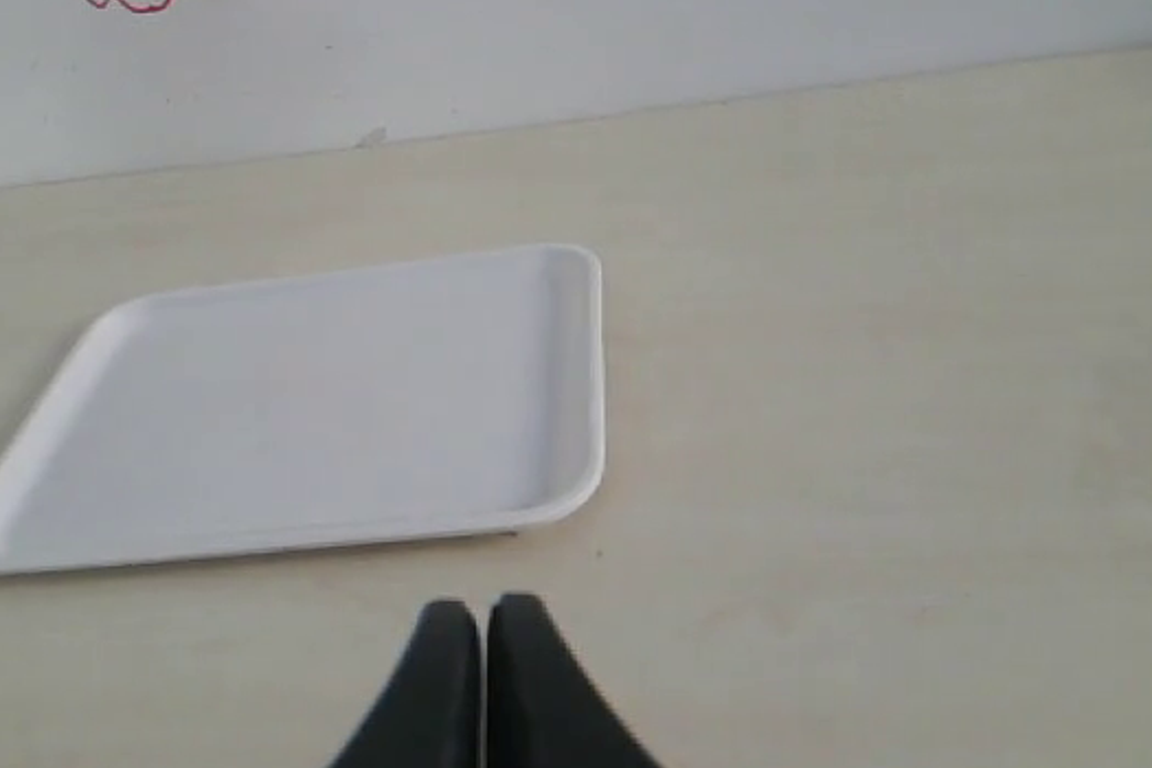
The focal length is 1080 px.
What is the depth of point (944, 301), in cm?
45.2
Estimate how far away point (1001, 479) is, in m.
0.366
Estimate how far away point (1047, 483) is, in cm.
36.0
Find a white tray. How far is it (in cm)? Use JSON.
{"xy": [402, 400], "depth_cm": 46.5}
